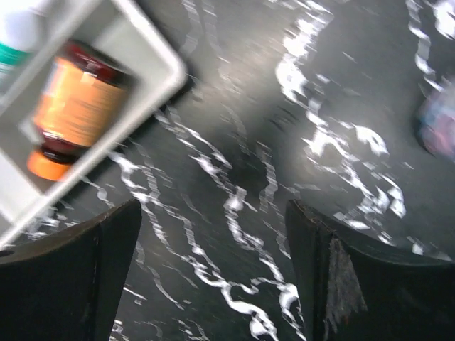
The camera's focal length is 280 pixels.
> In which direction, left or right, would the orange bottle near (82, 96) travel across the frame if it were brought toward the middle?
right
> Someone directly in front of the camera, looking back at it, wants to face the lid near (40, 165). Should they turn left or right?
right
